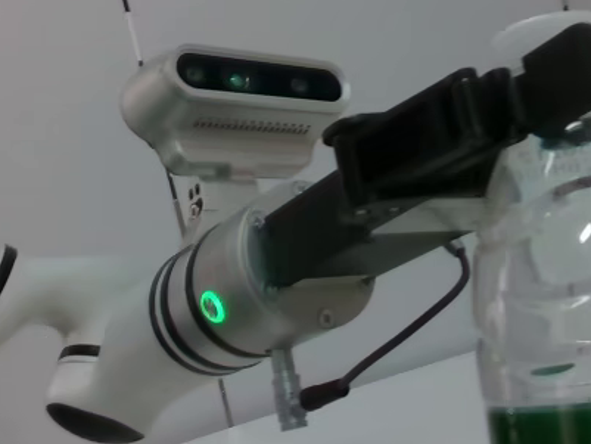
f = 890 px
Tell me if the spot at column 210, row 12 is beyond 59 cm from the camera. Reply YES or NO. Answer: YES
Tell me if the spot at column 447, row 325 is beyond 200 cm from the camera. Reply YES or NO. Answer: NO
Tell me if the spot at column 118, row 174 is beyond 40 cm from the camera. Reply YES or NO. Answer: YES
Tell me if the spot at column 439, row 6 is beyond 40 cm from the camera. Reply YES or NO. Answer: YES
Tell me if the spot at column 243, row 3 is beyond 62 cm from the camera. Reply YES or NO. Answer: YES
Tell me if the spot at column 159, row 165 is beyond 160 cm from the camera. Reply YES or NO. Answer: NO
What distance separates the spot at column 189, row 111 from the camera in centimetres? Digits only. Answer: 43.7
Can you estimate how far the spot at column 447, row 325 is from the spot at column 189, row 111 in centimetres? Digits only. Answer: 49.4
